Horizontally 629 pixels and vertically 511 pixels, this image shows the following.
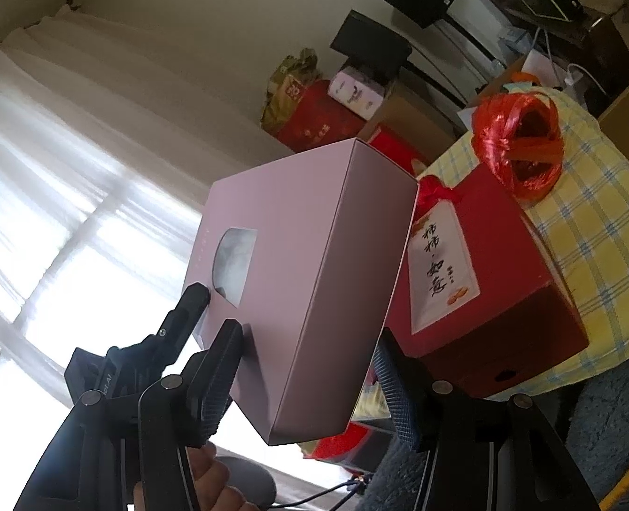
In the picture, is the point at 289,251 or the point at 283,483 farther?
the point at 283,483

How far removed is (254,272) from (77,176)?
30.16 inches

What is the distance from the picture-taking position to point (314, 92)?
0.767m

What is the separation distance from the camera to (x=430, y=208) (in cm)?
20.0

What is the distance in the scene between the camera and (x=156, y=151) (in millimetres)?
621

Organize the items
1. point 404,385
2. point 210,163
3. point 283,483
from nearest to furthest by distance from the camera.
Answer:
1. point 404,385
2. point 283,483
3. point 210,163

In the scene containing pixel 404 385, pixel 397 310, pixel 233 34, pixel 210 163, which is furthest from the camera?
pixel 233 34

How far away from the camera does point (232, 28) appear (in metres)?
0.844

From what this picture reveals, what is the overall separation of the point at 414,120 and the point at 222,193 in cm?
71.2

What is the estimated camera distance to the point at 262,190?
0.482 feet

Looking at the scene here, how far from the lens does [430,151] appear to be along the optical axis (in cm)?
76.9

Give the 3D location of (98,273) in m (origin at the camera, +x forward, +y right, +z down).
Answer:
(0.572, -0.531, 0.046)

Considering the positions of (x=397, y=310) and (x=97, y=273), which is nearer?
(x=397, y=310)

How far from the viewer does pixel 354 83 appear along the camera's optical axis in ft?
2.408

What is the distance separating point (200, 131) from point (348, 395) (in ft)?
2.689

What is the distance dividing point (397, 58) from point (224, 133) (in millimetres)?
569

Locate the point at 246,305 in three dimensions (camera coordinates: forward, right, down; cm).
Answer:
(13.1, -3.2, 2.3)

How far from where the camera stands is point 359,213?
0.100 metres

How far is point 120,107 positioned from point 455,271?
0.891 meters

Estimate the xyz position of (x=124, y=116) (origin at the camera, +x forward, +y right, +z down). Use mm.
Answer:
(607, -522, -384)

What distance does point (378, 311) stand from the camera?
108 millimetres

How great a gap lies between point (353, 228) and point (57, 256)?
786 millimetres

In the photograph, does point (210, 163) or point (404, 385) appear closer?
point (404, 385)
